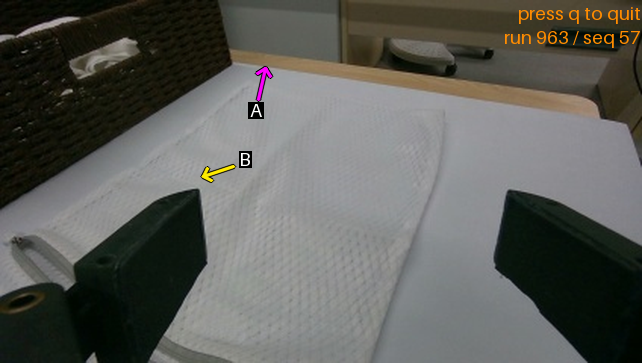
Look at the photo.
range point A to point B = 0.248 metres
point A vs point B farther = point A
